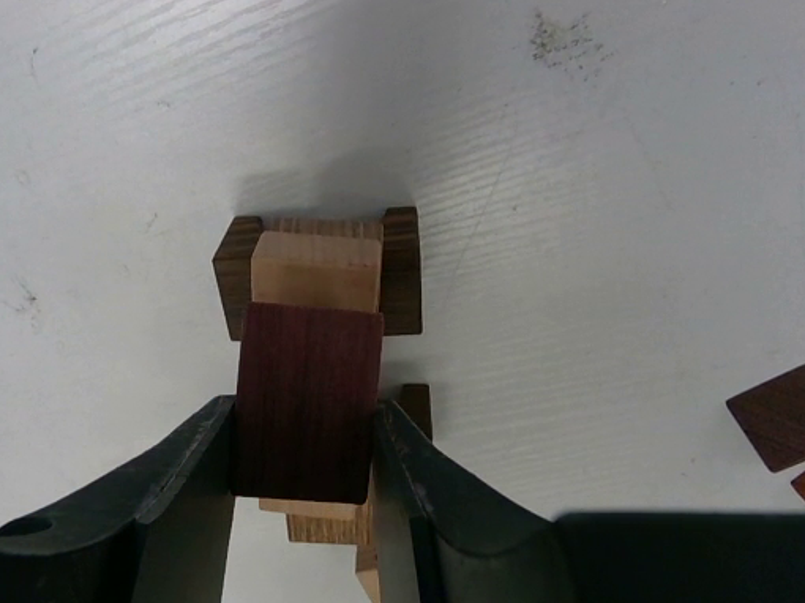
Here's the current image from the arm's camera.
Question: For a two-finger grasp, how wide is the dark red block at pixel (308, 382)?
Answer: 3 cm

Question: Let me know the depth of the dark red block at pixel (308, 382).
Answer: 13 cm

